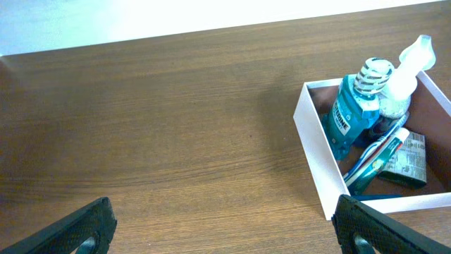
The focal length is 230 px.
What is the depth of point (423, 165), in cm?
33.8
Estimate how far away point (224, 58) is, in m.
0.54
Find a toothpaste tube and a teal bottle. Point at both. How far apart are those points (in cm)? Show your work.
Toothpaste tube: at (359, 180), depth ≈ 33.7 cm
Teal bottle: at (353, 116), depth ≈ 29.4 cm
Difference in the image plane ≈ 9.9 cm
Depth difference = 33.7 - 29.4 = 4.3 cm
Total distance = √(difference in the image plane² + depth difference²) = √(9.9² + 4.3²) = 10.8 cm
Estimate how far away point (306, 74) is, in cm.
49.8
